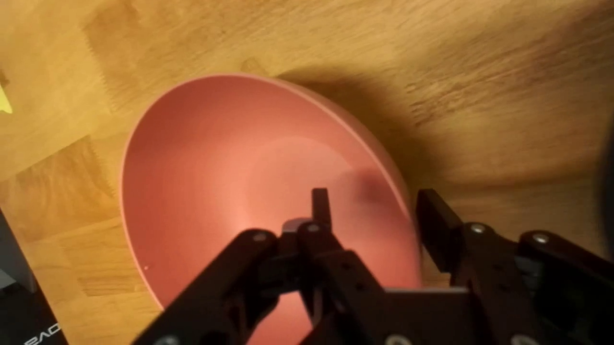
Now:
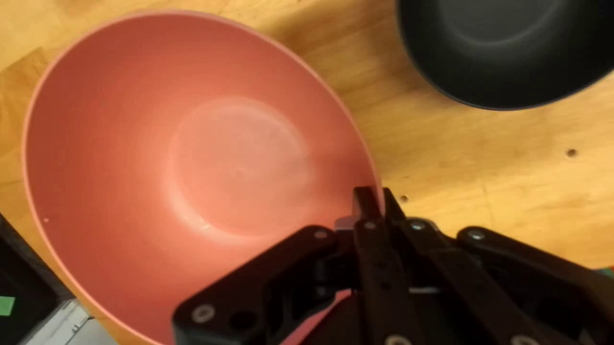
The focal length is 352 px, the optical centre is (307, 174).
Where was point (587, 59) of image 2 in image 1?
out of view
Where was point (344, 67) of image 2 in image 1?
hidden
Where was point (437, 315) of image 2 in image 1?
on the gripper
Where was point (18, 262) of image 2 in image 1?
hidden
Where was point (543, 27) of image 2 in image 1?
out of view
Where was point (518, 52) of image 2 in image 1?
out of view
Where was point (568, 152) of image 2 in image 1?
out of view
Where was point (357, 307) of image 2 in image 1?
on the gripper
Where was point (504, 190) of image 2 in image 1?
out of view
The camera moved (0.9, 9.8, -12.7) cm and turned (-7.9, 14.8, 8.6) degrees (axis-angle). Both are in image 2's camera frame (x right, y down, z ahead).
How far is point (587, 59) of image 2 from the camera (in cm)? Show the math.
Match in image 1: out of view, so can't triangulate
Estimated depth ≈ 25.9 cm
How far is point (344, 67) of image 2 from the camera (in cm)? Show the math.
Match in image 1: hidden, so can't triangulate
Estimated depth ≈ 33.6 cm
